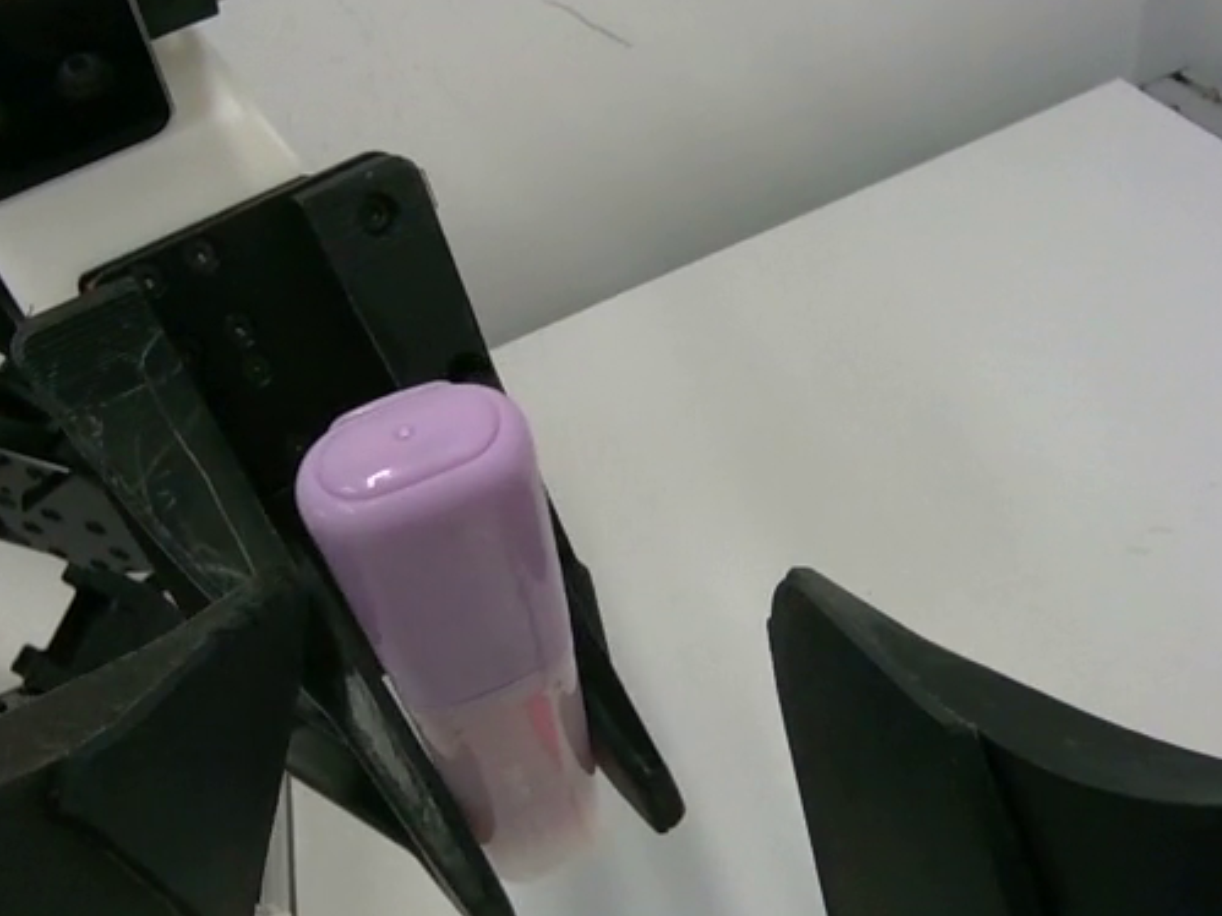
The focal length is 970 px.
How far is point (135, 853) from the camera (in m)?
0.088
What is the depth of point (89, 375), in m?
0.156
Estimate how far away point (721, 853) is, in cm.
44.4
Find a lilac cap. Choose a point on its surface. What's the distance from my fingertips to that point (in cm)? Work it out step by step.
Where the fingertips would meet: pixel (537, 595), depth ~ 14.9 cm
Lilac cap: pixel (422, 495), depth ~ 9.5 cm
Forward = object depth - fingertip depth = 9.5 - 14.9 = -5.4 cm
Right of the fingertips ~ -1.1 cm
Down from the fingertips ~ -1.8 cm
Straight-line distance = sqrt(forward**2 + right**2 + down**2) = sqrt((-5.4)**2 + (-1.1)**2 + (-1.8)**2) = 5.8 cm
